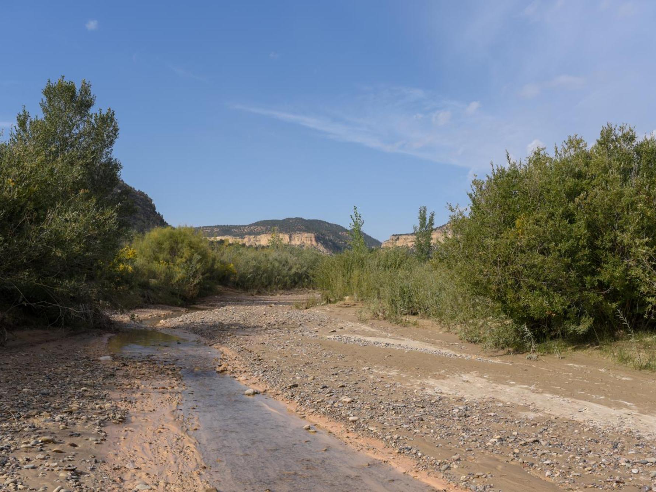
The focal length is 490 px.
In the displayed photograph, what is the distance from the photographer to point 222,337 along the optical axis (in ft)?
48.1

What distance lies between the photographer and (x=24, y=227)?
1080 cm

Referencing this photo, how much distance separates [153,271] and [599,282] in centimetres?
2219

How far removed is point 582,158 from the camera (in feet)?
37.3

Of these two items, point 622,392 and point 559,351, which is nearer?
point 622,392

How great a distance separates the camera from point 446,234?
12.9m

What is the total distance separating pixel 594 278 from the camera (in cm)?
999

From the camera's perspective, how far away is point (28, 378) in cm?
808

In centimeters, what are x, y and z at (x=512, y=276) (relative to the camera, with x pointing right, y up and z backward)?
(392, -65, -1027)

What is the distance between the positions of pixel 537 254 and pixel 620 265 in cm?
165

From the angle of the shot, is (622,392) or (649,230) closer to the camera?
(622,392)

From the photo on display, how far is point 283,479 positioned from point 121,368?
5.97 m

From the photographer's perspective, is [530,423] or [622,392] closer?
[530,423]

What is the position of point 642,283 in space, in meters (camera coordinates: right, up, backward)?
(6.23, -0.75, -9.55)

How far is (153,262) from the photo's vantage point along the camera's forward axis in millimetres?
27890

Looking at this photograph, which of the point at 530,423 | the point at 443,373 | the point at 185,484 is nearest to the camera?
the point at 185,484

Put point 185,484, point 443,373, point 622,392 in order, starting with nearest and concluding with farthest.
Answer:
point 185,484 → point 622,392 → point 443,373

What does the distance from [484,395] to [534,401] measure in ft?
2.38

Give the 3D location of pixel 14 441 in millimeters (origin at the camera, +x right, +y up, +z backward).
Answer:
(-3222, -2014, -5102)

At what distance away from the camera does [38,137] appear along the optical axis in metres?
15.1

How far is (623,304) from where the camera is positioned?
1061 cm

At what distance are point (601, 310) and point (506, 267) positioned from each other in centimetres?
235

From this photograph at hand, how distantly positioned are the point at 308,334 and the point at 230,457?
8.85m
